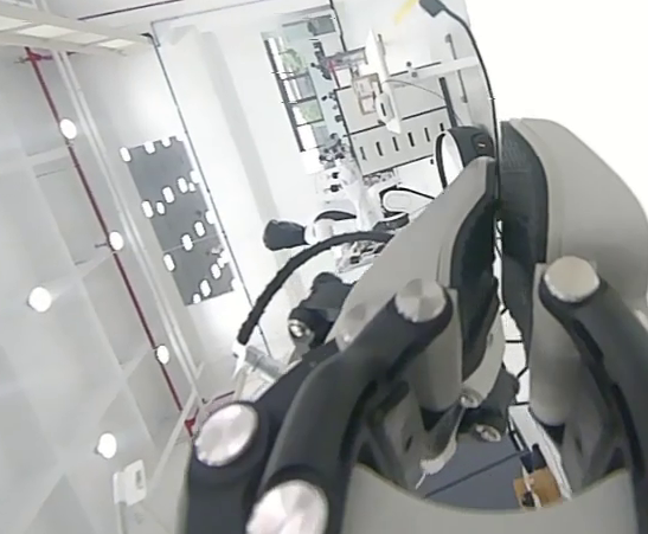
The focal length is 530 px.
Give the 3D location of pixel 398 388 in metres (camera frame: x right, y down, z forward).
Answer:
(0.012, 0.018, 0.086)

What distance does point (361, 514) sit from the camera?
0.069 metres

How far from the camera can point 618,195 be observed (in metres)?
0.092

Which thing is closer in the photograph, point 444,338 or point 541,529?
point 541,529

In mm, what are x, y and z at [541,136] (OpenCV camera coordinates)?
(46, -27, 104)

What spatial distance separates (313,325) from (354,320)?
4.07 inches

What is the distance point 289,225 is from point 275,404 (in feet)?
10.801

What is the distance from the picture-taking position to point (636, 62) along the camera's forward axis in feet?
1.040

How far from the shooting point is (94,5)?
6387 millimetres

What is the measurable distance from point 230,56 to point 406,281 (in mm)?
6865

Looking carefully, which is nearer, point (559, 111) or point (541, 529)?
point (541, 529)

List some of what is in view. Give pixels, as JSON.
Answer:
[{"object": "zip tie", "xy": [483, 71]}]

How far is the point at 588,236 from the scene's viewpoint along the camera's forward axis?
0.090m

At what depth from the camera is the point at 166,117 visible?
6915 mm

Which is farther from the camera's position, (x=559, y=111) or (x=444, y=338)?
(x=559, y=111)

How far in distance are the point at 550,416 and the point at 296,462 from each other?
45 millimetres

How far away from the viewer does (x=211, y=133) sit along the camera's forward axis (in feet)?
22.082

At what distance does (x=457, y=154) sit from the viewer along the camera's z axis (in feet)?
9.997
